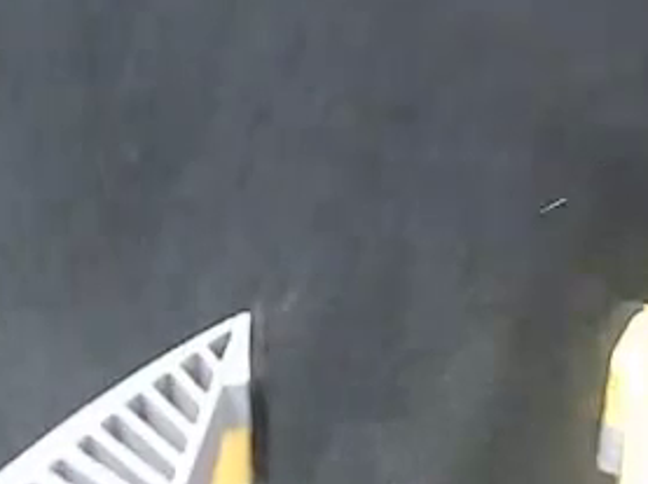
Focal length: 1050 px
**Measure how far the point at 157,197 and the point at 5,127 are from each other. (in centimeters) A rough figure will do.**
I get 4 cm.

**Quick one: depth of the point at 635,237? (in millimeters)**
Approximately 220 mm.

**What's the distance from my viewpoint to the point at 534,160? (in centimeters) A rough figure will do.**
Depth: 22 cm.

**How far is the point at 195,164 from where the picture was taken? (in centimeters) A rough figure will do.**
Around 24 cm.

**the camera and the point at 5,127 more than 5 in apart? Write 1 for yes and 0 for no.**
1

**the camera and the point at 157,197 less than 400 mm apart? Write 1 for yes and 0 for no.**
1

